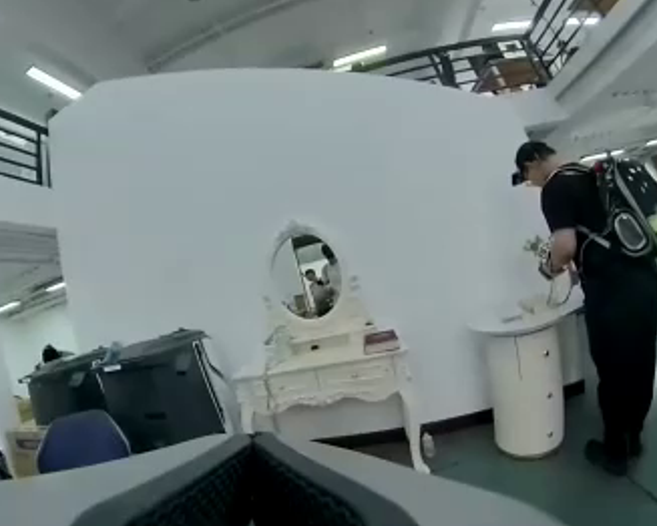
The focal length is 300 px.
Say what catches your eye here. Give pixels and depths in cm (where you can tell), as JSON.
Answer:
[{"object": "backpack", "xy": [637, 209]}, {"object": "round white cabinet", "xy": [527, 382], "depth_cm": 135.0}, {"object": "dressing table", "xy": [330, 368], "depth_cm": 151.6}]

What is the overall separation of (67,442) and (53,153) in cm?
285.6

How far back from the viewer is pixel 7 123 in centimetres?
188.0

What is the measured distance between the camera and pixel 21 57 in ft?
7.43

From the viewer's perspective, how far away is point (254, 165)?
1983 mm

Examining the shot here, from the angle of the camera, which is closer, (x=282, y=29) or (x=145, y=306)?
(x=145, y=306)

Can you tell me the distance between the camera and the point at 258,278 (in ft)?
6.39

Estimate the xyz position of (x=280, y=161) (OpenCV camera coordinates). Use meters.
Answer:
(-0.303, -0.680, 1.971)

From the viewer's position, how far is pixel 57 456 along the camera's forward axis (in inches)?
32.30

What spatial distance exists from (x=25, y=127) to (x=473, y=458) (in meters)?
4.62

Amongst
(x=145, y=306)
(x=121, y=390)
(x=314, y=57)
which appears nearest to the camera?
(x=121, y=390)

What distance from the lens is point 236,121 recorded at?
200.9 centimetres

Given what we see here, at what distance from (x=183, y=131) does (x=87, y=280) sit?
1.52m

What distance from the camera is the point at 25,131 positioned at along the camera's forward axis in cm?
206.9

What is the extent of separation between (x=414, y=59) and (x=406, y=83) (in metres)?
2.12

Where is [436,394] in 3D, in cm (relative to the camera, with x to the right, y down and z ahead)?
(70.8, 80.7, 182.3)

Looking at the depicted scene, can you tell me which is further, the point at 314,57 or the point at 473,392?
the point at 314,57

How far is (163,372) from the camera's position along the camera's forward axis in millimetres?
1269
